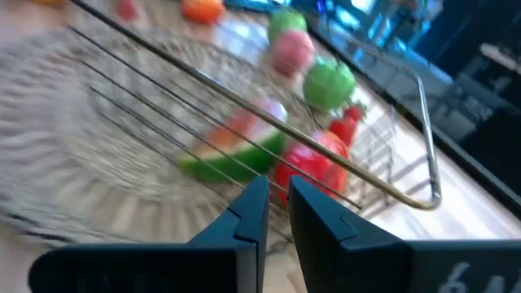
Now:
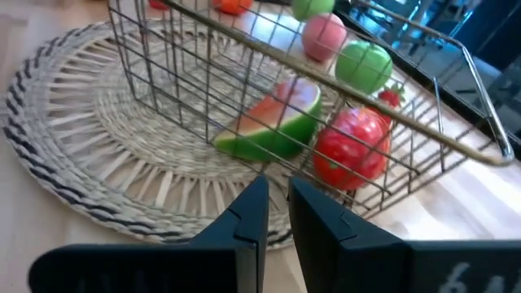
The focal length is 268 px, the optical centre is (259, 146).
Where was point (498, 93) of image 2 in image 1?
[451, 99]
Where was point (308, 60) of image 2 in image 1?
[276, 73]
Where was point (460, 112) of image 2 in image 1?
[416, 125]
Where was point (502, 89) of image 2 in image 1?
[454, 96]
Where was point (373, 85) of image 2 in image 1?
[338, 104]
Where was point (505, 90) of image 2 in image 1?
[456, 97]
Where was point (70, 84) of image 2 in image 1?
[23, 97]
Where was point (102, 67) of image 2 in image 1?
[60, 78]
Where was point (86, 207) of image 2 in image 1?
[40, 237]
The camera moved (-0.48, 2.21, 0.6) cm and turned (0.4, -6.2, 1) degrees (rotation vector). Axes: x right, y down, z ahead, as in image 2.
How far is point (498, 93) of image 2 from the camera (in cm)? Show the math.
Same point in image 1: (451, 99)
Lens distortion: small
Corrected for the turn = (451, 99) rotated by (-0.4, 6.2, -1) degrees = (498, 93)
Disparity in x = 498 − 498 = 0 px, too small to triangulate
Estimated depth ≈ 253.5 cm
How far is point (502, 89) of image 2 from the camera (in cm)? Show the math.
Same point in image 1: (454, 96)
Lens distortion: small
Corrected for the turn = (454, 96) rotated by (-0.4, 6.2, -1) degrees = (501, 89)
Disparity in x = 501 − 502 = -1 px, too small to triangulate
Estimated depth ≈ 250.8 cm
